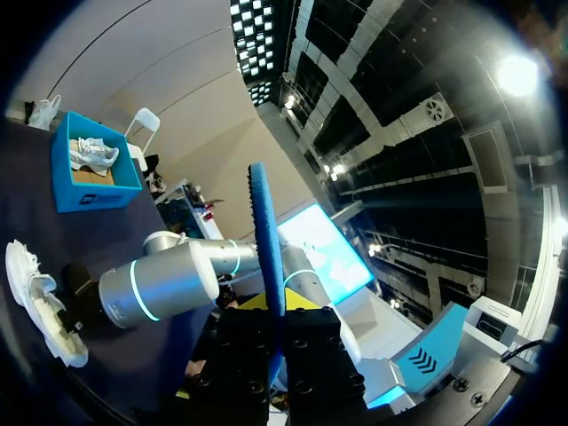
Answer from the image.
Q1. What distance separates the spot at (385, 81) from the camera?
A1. Approximately 10.8 feet

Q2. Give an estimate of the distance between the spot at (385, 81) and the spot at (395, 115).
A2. Approximately 3.2 feet

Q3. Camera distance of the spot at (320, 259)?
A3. Approximately 5.7 feet

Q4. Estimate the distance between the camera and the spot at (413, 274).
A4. Approximately 19.1 feet

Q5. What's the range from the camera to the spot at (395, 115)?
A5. Approximately 12.3 feet

